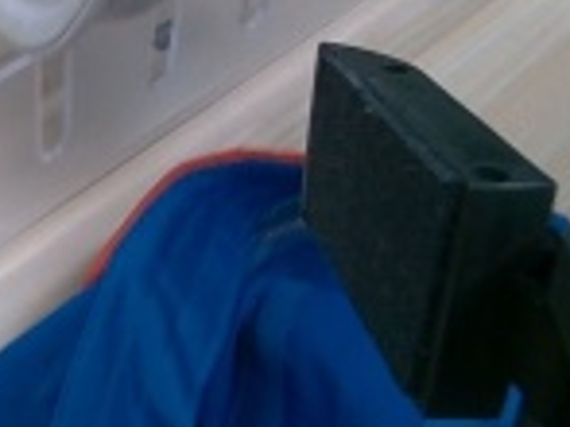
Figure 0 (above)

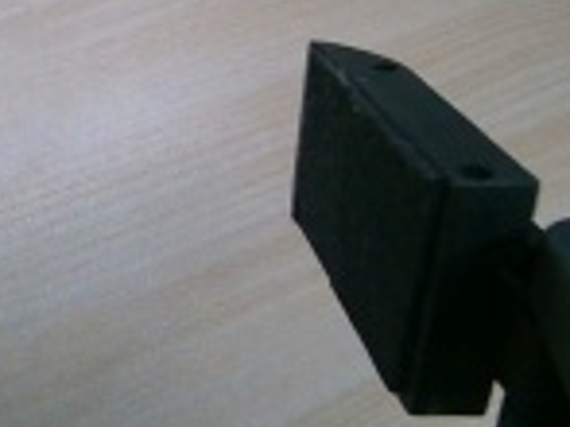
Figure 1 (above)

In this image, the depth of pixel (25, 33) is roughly 6 inches.
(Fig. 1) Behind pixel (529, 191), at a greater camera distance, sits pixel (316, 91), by 1 inch.
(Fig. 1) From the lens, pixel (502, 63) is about 8 inches away.
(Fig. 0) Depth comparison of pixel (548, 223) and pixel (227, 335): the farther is pixel (227, 335).
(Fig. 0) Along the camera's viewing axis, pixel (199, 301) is 8 inches out.
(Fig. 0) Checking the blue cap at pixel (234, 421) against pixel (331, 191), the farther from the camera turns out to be the blue cap at pixel (234, 421).
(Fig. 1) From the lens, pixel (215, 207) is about 6 inches away.
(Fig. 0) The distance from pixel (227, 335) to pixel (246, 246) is 1 inch.
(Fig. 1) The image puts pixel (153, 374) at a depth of 6 inches.
